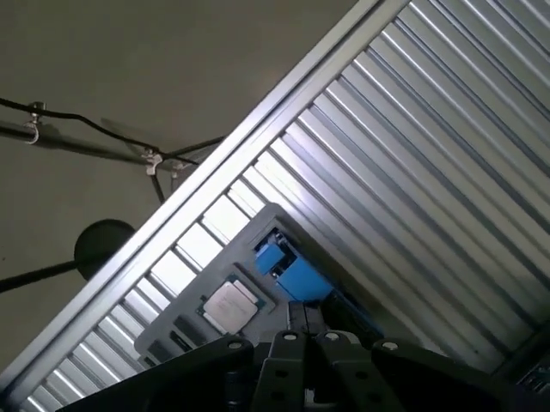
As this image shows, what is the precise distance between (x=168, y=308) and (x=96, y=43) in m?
1.21

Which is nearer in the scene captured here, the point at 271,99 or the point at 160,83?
the point at 271,99

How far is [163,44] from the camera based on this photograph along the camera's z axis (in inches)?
45.90

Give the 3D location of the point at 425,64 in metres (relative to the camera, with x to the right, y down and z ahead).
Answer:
(0.152, -0.147, 0.339)

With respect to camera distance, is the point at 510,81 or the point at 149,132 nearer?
the point at 510,81

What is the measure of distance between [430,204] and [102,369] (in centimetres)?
37.2

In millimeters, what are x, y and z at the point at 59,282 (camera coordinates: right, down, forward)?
(-733, 246, 1149)

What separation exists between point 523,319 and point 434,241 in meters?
0.12

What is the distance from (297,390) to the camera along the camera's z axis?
8.5cm

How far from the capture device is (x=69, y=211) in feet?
3.77

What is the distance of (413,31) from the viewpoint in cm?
33.9

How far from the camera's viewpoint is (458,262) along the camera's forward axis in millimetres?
339

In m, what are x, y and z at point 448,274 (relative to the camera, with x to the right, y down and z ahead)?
(0.174, 0.064, 0.339)

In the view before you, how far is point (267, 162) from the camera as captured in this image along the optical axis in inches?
13.47

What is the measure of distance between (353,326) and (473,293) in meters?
0.21

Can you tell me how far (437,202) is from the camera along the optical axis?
0.34m

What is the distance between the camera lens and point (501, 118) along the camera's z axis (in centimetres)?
33.7

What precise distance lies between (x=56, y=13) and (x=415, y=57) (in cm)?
137.1

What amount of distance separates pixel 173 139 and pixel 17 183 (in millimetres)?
563

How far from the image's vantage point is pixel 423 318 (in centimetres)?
34.0

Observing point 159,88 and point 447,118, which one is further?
point 159,88
